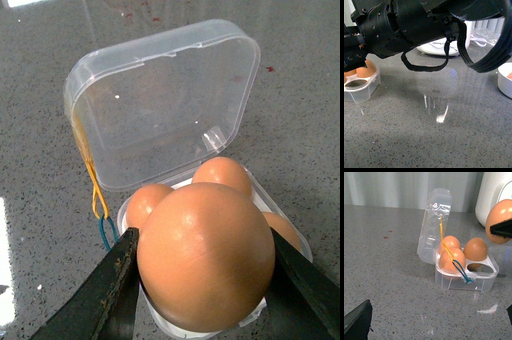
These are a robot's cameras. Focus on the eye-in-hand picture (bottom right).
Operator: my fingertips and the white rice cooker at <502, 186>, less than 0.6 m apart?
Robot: Yes
